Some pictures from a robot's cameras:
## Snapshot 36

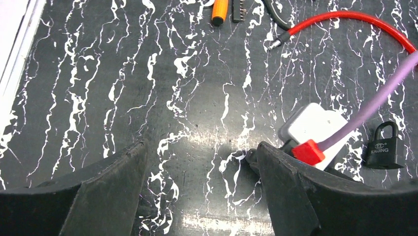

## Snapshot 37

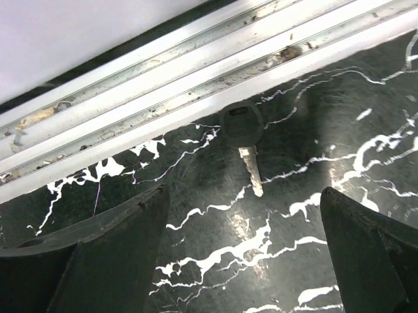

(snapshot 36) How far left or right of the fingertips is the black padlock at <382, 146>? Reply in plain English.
0.319 meters right to line up with the black padlock at <382, 146>.
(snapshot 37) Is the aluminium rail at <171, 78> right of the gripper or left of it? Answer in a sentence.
The answer is left.
